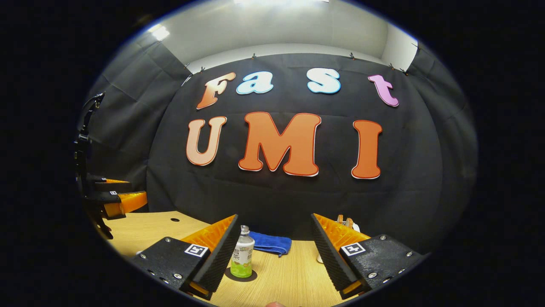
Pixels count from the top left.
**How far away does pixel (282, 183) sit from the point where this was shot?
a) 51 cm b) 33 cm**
a

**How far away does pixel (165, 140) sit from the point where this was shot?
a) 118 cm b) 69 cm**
b

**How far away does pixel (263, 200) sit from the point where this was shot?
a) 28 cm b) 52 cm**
b

